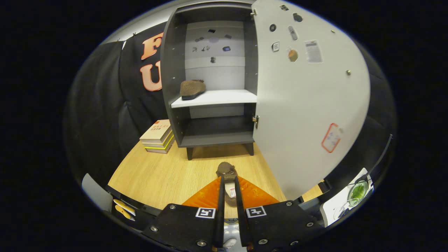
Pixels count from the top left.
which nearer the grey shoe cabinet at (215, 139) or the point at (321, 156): The point at (321, 156).
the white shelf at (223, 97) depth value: 41.8 cm.
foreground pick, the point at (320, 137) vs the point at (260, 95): The point at (320, 137).
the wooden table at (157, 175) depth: 40.3 cm.
